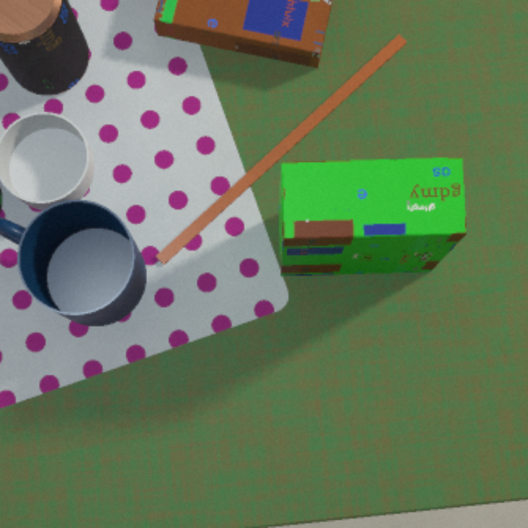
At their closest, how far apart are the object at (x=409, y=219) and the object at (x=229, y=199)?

3 centimetres

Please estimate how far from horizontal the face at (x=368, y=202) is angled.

0°

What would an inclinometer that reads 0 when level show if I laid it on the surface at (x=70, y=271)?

0°

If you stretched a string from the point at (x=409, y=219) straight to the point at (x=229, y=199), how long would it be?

20 centimetres

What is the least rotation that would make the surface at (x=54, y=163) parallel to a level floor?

0°

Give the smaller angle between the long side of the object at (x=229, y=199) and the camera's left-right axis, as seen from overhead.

43°

